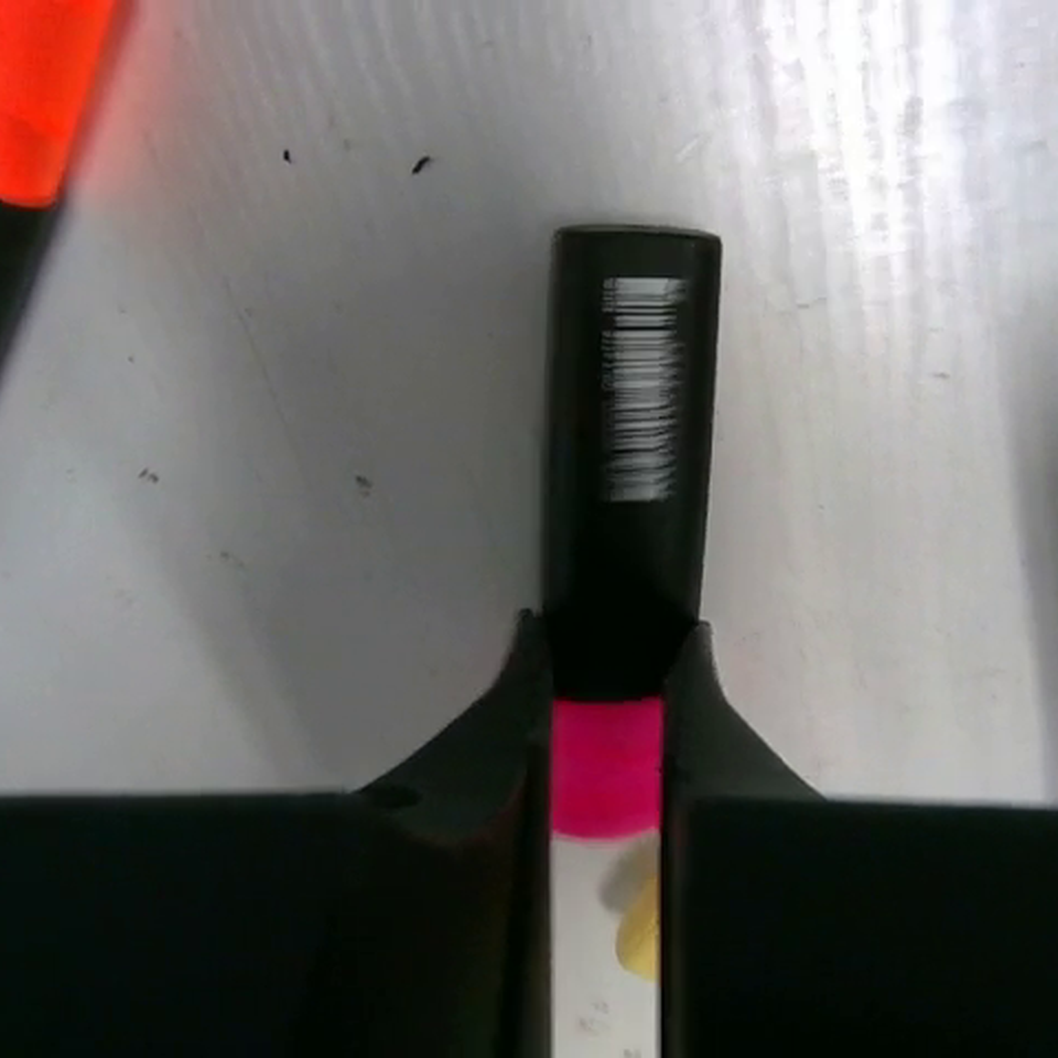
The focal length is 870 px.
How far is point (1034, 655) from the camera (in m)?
0.161
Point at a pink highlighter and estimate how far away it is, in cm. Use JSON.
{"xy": [631, 287], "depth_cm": 11.7}
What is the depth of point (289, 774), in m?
0.168
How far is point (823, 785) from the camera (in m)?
0.173
